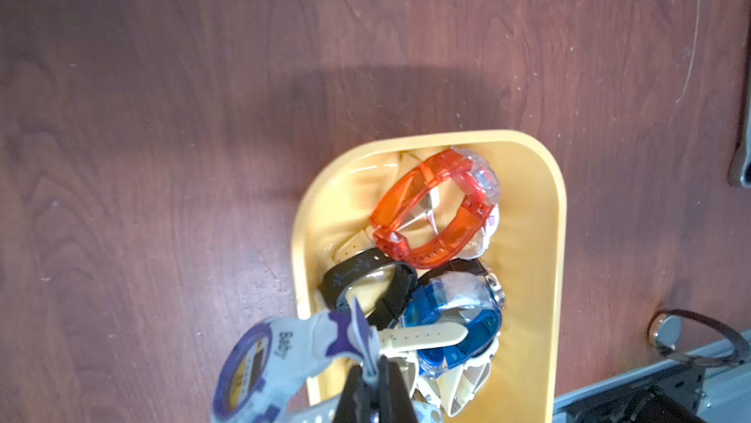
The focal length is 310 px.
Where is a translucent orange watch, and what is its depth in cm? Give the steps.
Position in the image: (459, 164)
Edges: (390, 256), (483, 158)
Size in the image = sqrt((483 - 390)^2 + (256 - 158)^2) = 135 px
True size ≈ 8.0 cm
Depth = focal length * true size / size in the image = 310 * 8.0 / 135 = 18.4 cm
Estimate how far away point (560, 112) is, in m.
0.26
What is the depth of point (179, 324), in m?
0.20
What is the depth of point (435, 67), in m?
0.22
